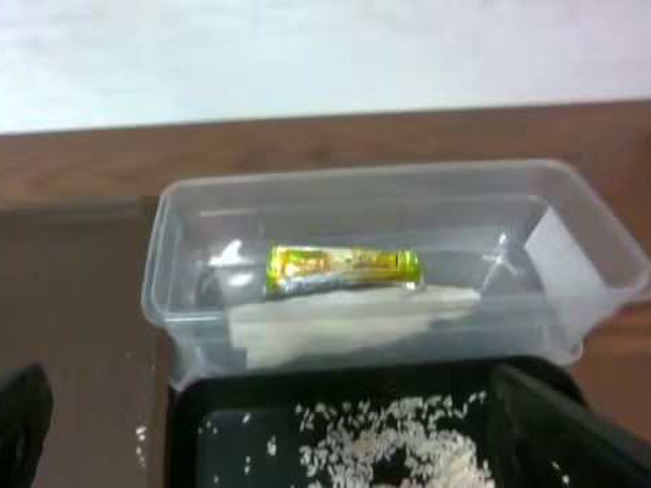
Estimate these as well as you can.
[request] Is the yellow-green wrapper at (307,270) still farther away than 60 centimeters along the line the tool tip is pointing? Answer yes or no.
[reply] no
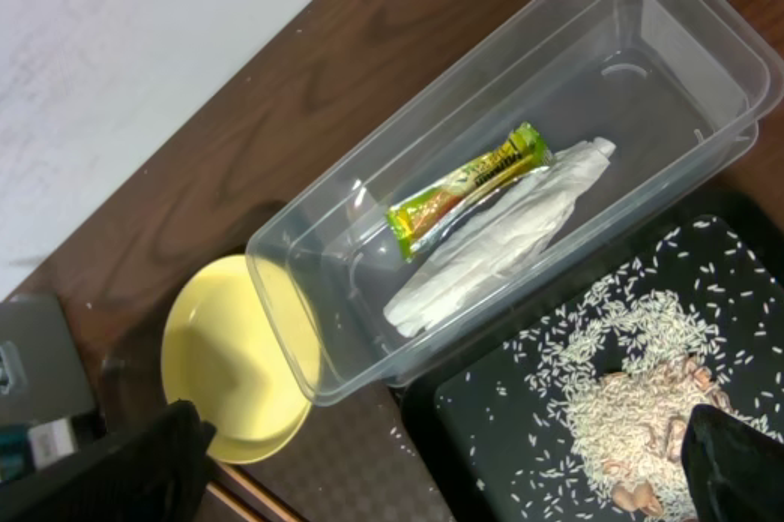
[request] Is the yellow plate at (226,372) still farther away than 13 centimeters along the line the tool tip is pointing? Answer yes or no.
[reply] yes
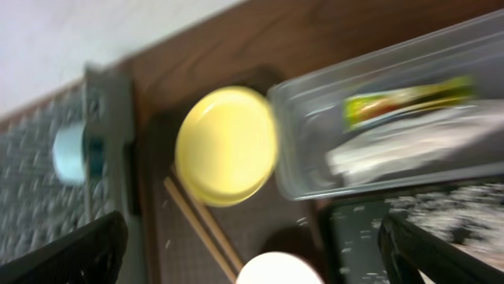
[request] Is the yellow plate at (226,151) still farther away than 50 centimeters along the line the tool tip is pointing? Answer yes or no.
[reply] no
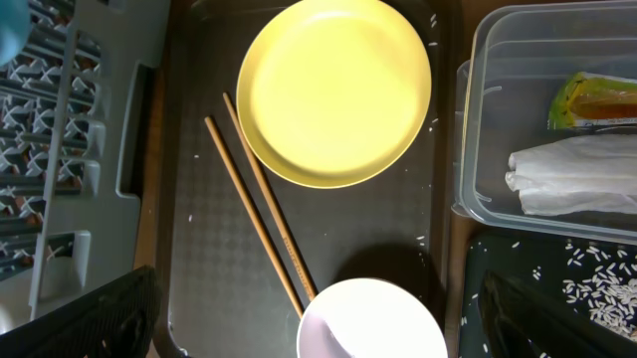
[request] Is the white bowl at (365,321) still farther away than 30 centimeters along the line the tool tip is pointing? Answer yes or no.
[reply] no
